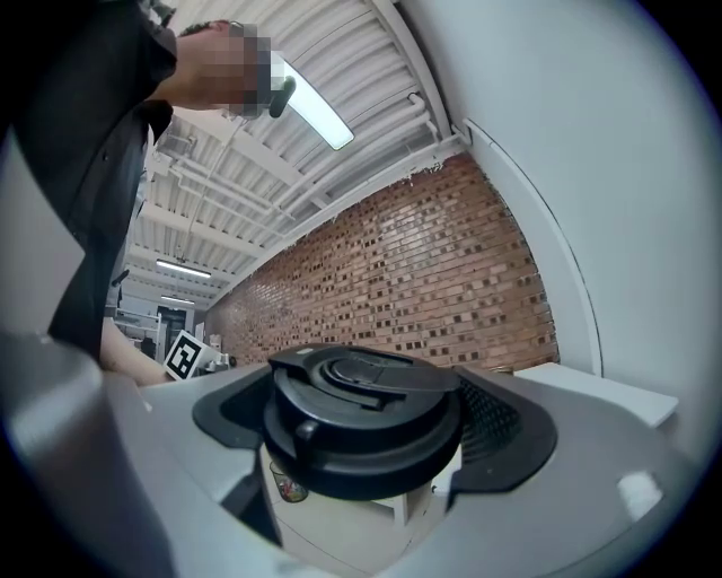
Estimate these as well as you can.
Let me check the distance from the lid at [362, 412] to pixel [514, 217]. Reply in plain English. Best guess: 1.37 metres.
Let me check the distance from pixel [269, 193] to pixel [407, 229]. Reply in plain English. Best guess: 1.82 metres.
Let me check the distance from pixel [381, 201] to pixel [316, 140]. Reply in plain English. Best guess: 0.93 metres.
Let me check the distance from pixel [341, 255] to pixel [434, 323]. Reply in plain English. Best guess: 1.05 metres.
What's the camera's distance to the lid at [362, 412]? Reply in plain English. The depth is 0.06 metres.
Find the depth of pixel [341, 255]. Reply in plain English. Roughly 1.65 metres.
